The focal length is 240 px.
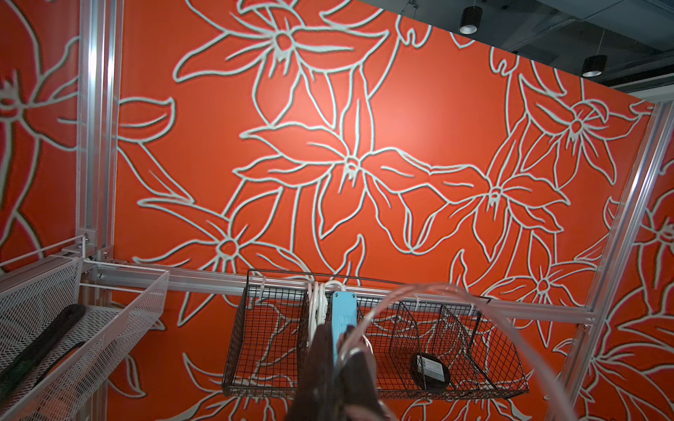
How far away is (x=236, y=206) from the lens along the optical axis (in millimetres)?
450

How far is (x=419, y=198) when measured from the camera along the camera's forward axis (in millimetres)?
528

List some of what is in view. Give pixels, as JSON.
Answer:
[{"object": "white mesh tray", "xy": [72, 310]}]

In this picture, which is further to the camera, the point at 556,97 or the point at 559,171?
the point at 559,171

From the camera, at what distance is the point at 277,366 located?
21.33 inches

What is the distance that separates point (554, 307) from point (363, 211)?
597mm

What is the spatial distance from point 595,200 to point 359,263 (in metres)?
0.64

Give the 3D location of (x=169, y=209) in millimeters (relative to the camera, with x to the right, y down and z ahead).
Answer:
(-314, 10, 431)

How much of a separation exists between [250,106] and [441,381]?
0.62 meters

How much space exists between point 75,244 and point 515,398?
3.599ft

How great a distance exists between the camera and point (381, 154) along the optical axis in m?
0.49

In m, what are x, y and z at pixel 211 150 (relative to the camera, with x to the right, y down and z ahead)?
(-0.231, -0.089, 0.422)

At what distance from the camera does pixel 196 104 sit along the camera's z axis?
403mm

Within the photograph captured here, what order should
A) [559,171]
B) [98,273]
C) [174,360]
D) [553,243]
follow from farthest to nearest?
[553,243] > [559,171] > [174,360] > [98,273]

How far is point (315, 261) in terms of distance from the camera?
20.02 inches

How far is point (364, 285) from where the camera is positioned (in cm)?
54.2

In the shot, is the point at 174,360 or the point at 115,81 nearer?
the point at 115,81

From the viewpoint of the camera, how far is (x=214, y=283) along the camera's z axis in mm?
443
